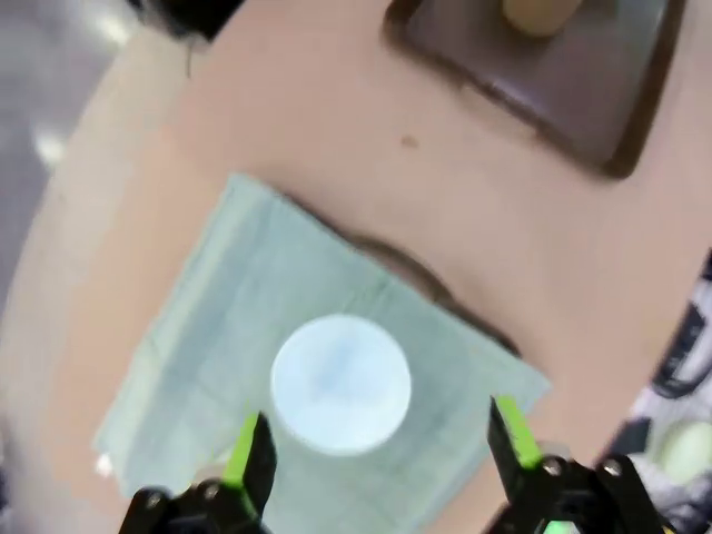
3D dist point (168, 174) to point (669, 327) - 0.56m
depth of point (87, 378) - 0.39m
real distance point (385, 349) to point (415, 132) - 0.20m
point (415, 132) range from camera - 0.35m
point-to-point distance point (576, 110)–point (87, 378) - 0.61m
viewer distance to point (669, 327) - 0.35m
